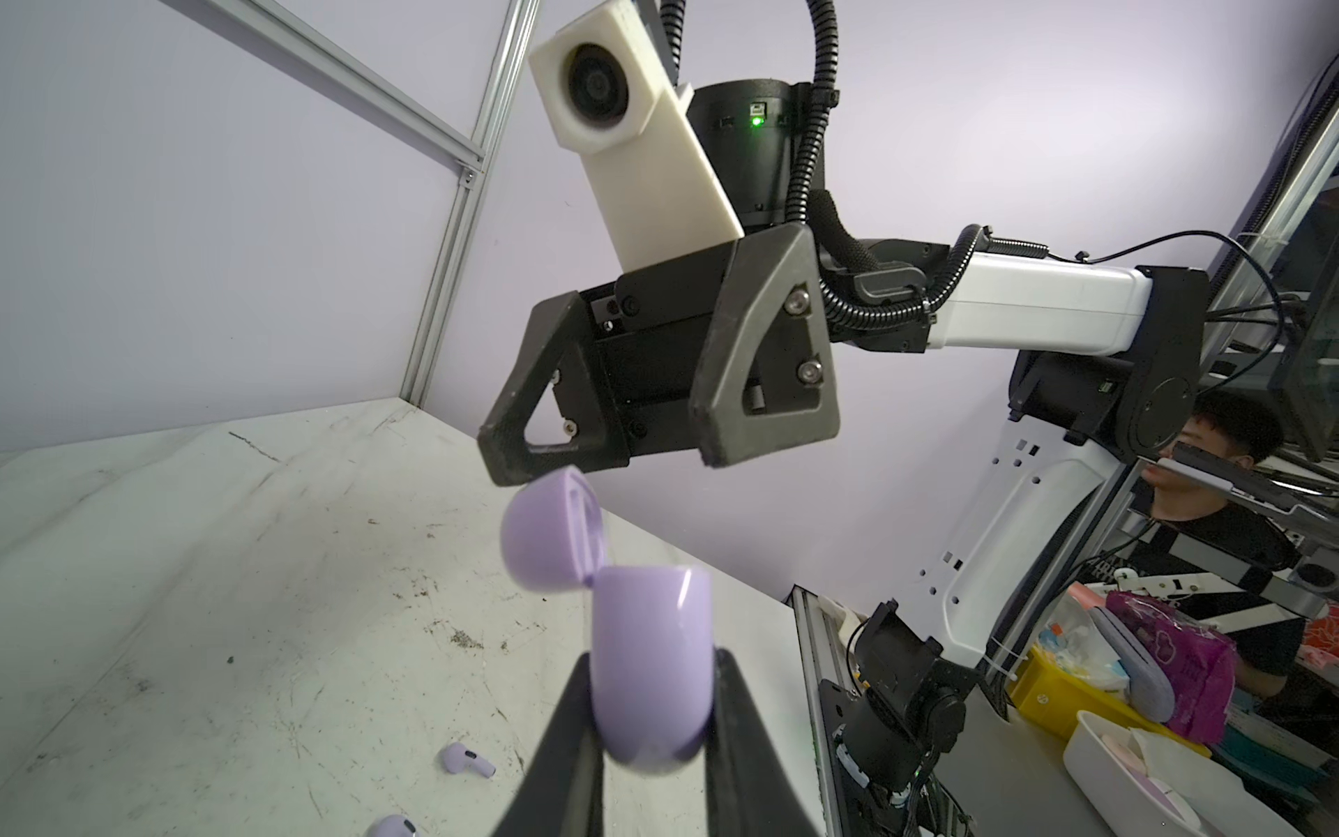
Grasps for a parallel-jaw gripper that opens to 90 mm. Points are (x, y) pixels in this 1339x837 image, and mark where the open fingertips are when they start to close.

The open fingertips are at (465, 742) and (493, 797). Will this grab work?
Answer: No

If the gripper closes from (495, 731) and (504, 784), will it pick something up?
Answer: No

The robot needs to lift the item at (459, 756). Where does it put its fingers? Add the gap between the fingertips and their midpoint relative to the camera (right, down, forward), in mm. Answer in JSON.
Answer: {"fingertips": [[457, 785], [478, 742]], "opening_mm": 30, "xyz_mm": [-122, 213, 306]}

